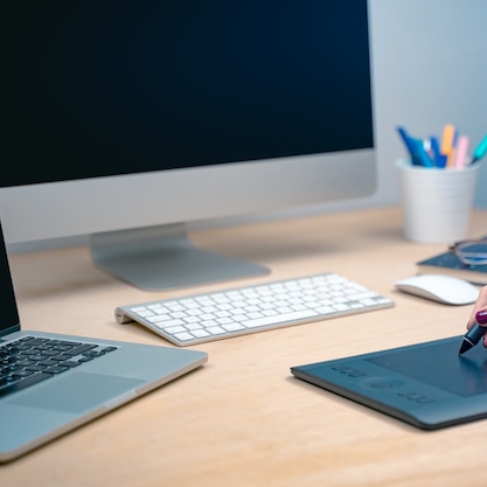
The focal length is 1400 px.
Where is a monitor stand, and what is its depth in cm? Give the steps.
Pixel: (165, 258)
Endpoints: (90, 247), (268, 272)
Size in the image = sqrt((268 - 90)^2 + (272 - 247)^2) = 180 px
Real size ≈ 20.0 cm
Depth = focal length * real size / size in the image = 1400 * 20.0 / 180 = 155.6 cm
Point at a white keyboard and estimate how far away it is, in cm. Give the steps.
Pixel: (251, 308)
Endpoints: (120, 322), (389, 299)
Size in the image = sqrt((389 - 120)^2 + (322 - 299)^2) = 270 px
Real size ≈ 26.1 cm
Depth = focal length * real size / size in the image = 1400 * 26.1 / 270 = 135.3 cm
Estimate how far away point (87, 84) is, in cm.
142.4
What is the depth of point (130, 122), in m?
1.46
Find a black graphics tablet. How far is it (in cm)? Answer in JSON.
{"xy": [470, 378], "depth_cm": 116.6}
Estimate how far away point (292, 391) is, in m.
1.17
